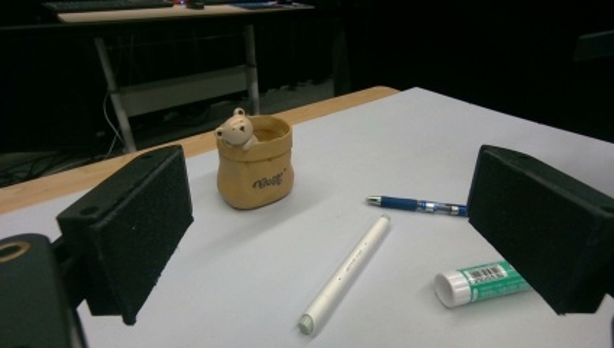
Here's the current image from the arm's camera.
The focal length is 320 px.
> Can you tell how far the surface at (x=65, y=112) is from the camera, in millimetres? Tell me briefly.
The surface at (x=65, y=112) appears at a camera distance of 1450mm.
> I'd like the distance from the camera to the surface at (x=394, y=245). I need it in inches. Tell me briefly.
The camera sees the surface at (x=394, y=245) at a depth of 11.7in.
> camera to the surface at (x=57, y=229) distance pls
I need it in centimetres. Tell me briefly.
The surface at (x=57, y=229) has a depth from the camera of 30.6cm.
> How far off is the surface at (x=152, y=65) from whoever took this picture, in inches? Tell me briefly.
The estimated depth of the surface at (x=152, y=65) from the camera is 71.5in.
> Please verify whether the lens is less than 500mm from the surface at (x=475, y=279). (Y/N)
Y
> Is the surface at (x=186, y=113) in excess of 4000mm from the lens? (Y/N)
N
